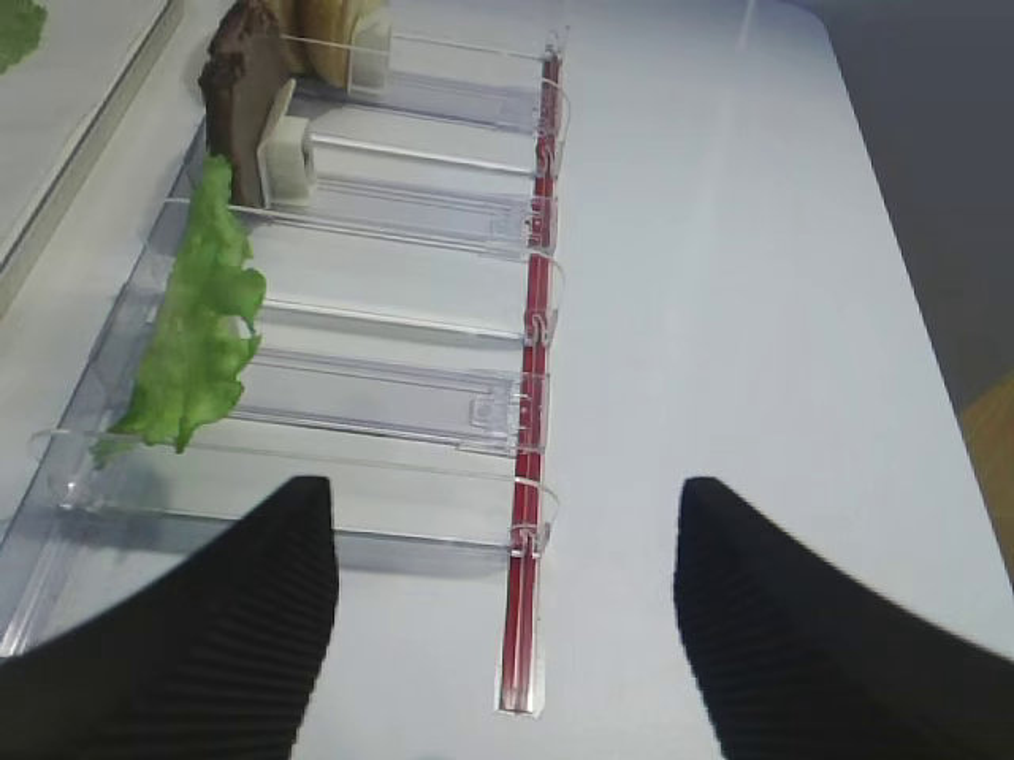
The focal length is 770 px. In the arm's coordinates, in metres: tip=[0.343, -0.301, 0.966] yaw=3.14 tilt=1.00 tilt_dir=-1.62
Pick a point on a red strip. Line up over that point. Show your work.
Red strip: at (533, 410)
Going straight down, the gripper lands at: (466, 722)
Error right in the image ≈ 0.025 m
Error up in the image ≈ 0.125 m
Image right, in the arm's axes = (cos(yaw), sin(yaw)) = (cos(3.14), sin(3.14)) = (-1.000, 0.002)
Image up, in the arm's axes = (-sin(yaw), cos(yaw)) = (-0.002, -1.000)
Move = error right × image right + error up × image up = 0.025 × (-1.000, 0.002) + 0.125 × (-0.002, -1.000) = (-0.025, -0.125) m
New position = tip + move = (0.343, -0.301) + (-0.025, -0.125) = (0.318, -0.426) m
Distance to move = √((-0.025)² + (-0.125)²) = 0.127 m
Lined up before the move (within 0.02 m)? 0.127 ≥ 0.02, so no
